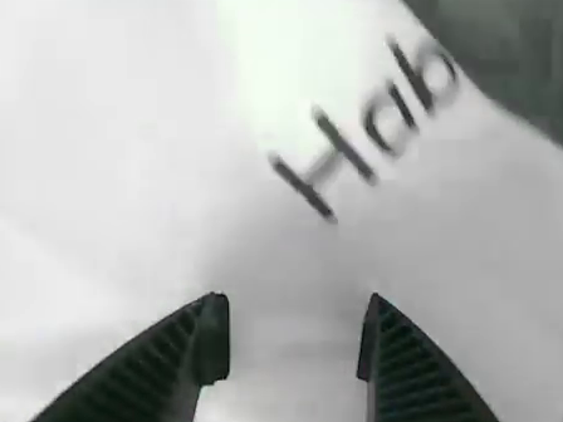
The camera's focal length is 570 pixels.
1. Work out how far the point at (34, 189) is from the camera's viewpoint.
14.0 cm
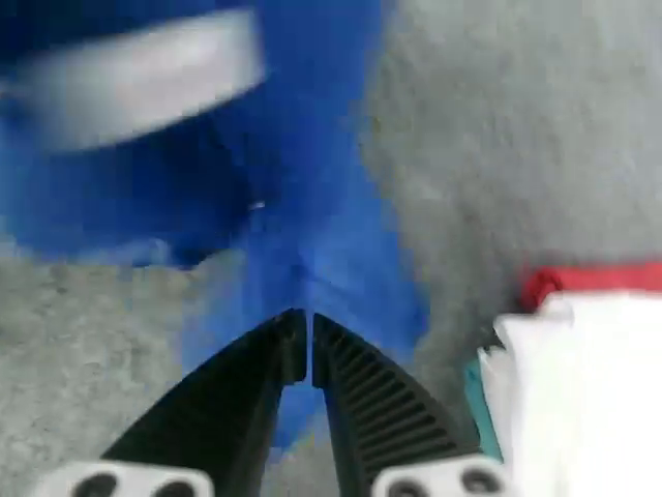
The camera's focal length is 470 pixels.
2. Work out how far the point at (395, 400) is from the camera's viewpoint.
9.8 cm
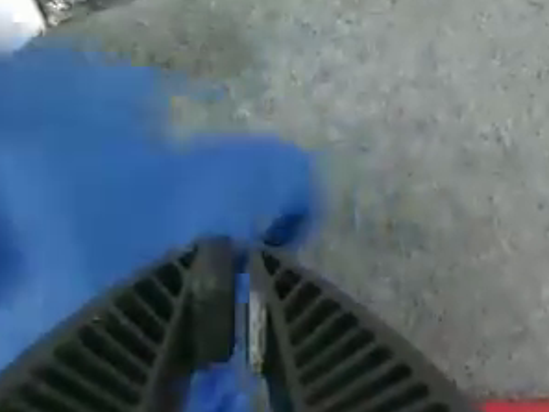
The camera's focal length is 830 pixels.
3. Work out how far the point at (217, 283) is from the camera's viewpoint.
11.8 cm
